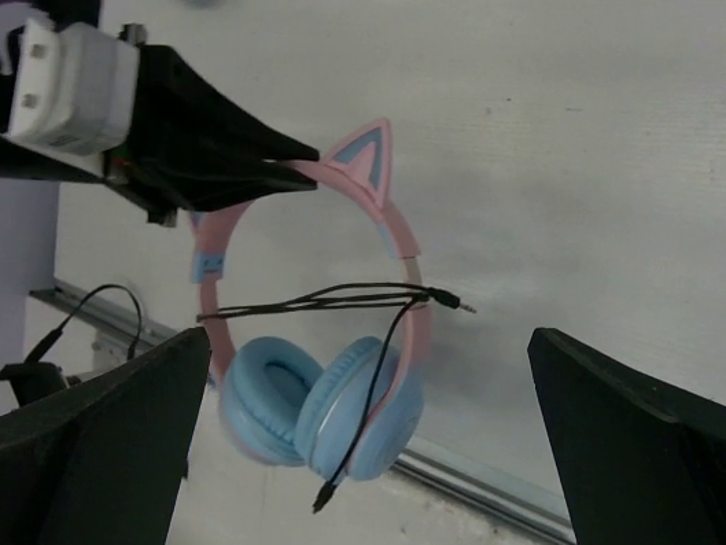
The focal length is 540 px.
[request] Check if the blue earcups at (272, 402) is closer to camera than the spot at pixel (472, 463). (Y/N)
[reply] Y.
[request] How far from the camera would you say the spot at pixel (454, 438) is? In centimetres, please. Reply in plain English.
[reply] The camera sees the spot at pixel (454, 438) at a depth of 43 cm.
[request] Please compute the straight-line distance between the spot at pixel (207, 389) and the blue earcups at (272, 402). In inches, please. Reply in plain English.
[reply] A string stretched from the spot at pixel (207, 389) to the blue earcups at (272, 402) would measure 11 in.
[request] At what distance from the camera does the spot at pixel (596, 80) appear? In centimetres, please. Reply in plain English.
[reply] Along the camera's viewing axis, the spot at pixel (596, 80) is 36 cm out.
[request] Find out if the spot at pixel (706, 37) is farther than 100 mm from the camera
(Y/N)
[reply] Y.
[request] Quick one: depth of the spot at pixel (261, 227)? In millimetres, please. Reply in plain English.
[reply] The distance between the lens and the spot at pixel (261, 227) is 545 mm.
